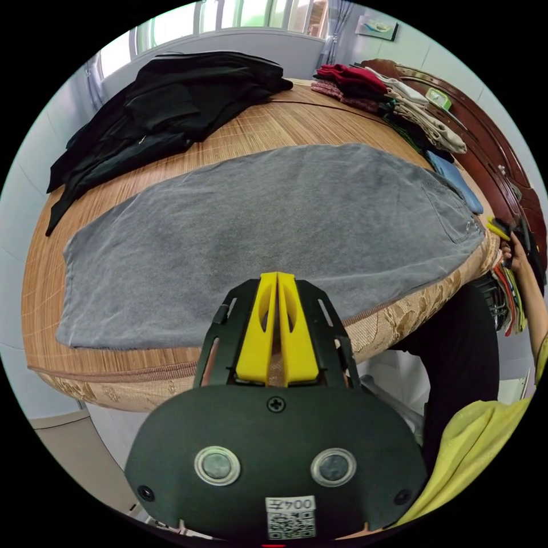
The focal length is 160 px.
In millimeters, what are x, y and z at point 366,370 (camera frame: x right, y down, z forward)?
(700, 705, 1010)

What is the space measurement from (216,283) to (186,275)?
5.2cm

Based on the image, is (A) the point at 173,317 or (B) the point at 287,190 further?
(B) the point at 287,190

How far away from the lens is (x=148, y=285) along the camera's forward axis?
223mm

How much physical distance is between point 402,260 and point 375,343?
0.182 m

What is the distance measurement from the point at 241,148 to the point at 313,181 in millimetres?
249

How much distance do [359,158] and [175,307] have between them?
57.4cm

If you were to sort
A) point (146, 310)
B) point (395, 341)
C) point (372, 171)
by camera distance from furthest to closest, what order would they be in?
point (372, 171) > point (395, 341) > point (146, 310)

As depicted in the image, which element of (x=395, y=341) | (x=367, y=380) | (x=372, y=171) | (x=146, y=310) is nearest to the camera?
(x=146, y=310)

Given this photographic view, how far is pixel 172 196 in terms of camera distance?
0.894 feet

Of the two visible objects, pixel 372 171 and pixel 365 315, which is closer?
pixel 365 315

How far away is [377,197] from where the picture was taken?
0.322m

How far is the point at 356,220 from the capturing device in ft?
0.972

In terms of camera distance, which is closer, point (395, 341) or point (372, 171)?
point (395, 341)

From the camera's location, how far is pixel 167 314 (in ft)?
0.689

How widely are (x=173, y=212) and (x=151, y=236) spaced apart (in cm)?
6.3

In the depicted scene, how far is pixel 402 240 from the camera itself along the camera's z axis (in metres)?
0.295

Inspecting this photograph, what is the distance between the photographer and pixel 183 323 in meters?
0.207

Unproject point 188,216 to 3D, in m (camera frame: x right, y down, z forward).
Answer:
(-0.164, -0.118, 0.264)

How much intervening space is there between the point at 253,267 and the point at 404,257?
12.41 inches

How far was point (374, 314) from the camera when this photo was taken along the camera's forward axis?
25.4 cm

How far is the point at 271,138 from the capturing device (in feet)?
1.309

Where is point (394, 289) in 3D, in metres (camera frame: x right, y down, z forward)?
(0.220, 0.020, 0.254)
